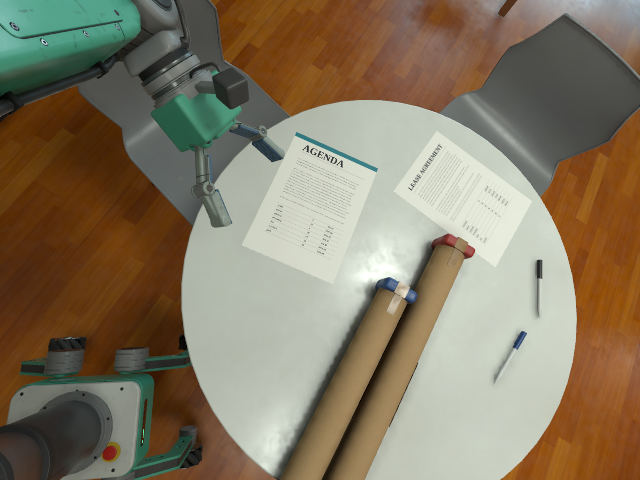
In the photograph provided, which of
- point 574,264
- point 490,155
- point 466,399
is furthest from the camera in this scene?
point 574,264

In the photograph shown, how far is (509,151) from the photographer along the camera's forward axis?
1198 millimetres

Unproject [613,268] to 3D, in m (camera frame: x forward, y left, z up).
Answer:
(1.685, -1.511, -0.147)

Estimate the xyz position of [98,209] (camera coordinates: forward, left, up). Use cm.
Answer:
(136.9, 92.7, 12.8)

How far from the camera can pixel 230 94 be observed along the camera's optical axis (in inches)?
11.43

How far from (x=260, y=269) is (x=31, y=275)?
116.8 centimetres

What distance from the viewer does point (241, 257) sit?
68.2 centimetres

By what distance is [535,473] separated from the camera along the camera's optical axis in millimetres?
1397

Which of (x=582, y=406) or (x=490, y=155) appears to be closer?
(x=490, y=155)

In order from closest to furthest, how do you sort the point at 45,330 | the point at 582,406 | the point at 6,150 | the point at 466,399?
1. the point at 466,399
2. the point at 45,330
3. the point at 6,150
4. the point at 582,406

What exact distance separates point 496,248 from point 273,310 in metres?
0.54

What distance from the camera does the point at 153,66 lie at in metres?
0.31

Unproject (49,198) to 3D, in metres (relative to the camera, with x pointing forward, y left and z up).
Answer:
(1.350, 1.116, 0.171)

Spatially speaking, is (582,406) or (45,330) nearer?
(45,330)

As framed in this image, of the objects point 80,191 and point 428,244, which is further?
point 80,191

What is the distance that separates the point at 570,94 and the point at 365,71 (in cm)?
98.8

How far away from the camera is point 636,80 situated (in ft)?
2.94

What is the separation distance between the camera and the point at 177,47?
12.29 inches

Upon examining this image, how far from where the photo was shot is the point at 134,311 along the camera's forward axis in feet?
4.28

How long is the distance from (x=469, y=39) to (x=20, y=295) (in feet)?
8.24

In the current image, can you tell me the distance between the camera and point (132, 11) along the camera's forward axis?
0.27 metres

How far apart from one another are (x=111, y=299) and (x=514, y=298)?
139.3 cm

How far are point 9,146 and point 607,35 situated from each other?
10.873 feet
